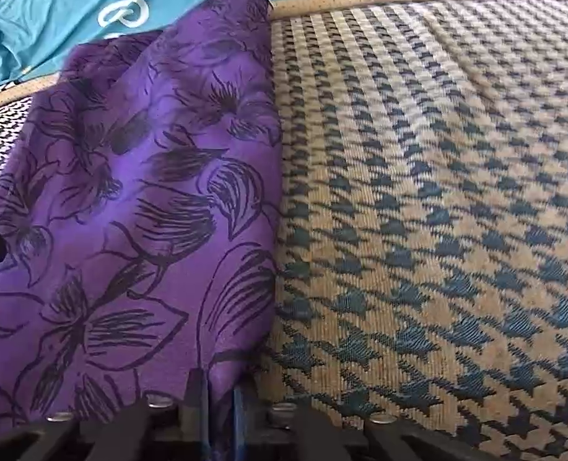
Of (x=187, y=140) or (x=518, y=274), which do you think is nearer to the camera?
(x=518, y=274)

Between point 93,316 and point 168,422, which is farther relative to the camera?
point 93,316

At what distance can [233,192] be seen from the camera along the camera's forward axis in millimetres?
242

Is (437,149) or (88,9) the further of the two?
(88,9)

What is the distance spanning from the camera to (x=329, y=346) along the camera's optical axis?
0.618 ft

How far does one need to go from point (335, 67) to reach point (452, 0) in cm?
25.2

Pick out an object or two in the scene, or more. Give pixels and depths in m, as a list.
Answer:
- purple cloth [138,217]: 0.249 m

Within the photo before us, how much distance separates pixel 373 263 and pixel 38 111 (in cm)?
29.0

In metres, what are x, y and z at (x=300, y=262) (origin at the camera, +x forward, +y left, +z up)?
(0.224, -0.008, -0.015)

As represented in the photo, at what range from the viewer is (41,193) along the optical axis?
29.7 centimetres

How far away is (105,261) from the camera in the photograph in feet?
0.761

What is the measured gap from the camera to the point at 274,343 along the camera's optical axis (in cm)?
19.2

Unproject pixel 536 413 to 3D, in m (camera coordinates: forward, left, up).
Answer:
(0.168, -0.113, -0.075)

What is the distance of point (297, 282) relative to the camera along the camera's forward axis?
0.704ft

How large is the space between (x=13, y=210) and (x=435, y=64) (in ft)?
1.169

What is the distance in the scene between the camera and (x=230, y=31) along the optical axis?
0.383m

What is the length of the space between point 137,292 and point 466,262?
157 mm

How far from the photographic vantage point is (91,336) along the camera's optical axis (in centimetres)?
19.8
